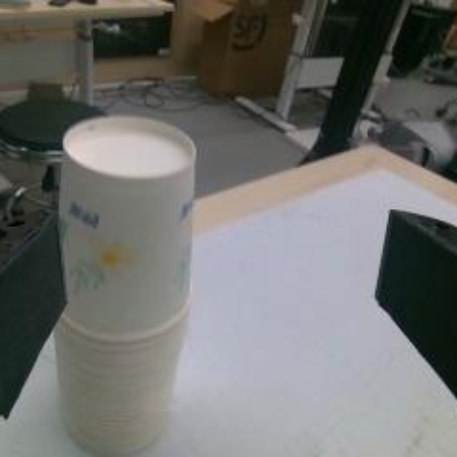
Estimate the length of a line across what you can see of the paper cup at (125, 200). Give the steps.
Real size ~ 9.6 cm
Endpoints: (120, 332), (129, 117)
Size in the image = sqrt((129 - 120)**2 + (332 - 117)**2) = 215 px
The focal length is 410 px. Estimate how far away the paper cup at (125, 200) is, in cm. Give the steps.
Depth = focal length * real size / size in the image = 410 * 9.6 / 215 = 18.3 cm
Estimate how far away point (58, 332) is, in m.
0.206
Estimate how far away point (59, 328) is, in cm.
20.2
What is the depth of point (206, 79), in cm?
257.2
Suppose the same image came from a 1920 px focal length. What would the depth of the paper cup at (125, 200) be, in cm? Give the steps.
Depth = focal length * real size / size in the image = 1920 * 9.6 / 215 = 85.7 cm
